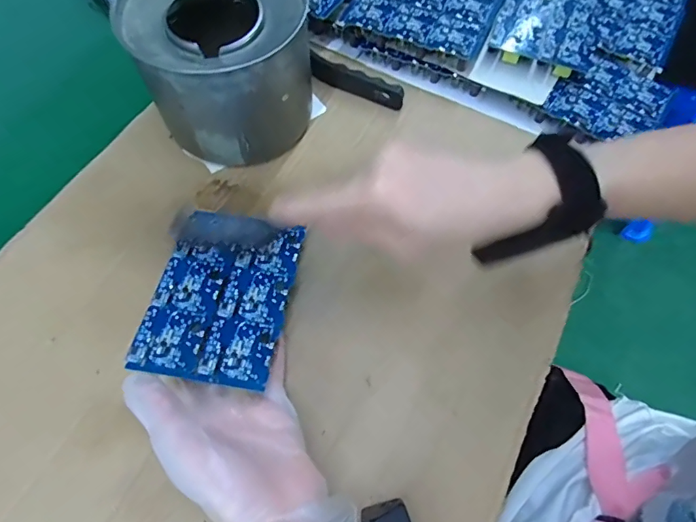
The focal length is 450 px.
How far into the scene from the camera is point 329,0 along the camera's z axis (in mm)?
446

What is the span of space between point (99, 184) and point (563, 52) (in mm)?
431

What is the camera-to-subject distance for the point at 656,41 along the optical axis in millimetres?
452

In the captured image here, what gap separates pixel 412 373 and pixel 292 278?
4.40 inches

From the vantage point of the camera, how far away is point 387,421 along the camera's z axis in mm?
315

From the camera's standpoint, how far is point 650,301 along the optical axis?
111.1 cm

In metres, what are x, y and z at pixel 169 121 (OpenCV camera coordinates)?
(-0.151, -0.118, 0.377)

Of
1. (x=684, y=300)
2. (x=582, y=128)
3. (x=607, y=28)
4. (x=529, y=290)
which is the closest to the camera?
(x=529, y=290)

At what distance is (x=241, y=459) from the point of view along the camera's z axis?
0.24 metres

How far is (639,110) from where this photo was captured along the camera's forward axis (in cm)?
41.5

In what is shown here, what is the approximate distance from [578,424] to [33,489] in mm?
464

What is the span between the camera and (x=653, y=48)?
0.45 meters

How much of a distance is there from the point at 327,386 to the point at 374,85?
27.5 centimetres

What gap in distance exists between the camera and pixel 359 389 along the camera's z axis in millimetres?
322

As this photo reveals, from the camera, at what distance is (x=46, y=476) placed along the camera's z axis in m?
0.29

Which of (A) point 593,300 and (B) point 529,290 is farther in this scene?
(A) point 593,300

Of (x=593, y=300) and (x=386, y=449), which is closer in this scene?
(x=386, y=449)

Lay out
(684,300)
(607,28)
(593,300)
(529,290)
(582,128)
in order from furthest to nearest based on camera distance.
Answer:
(593,300) → (684,300) → (607,28) → (582,128) → (529,290)

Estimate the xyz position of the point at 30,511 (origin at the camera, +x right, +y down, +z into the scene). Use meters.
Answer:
(-0.199, 0.157, 0.279)

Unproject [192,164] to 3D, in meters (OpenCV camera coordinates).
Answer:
(-0.140, -0.086, 0.401)

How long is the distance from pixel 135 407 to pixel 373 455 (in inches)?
6.17

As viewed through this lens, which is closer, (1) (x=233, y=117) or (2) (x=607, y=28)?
(1) (x=233, y=117)

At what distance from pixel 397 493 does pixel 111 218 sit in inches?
12.22
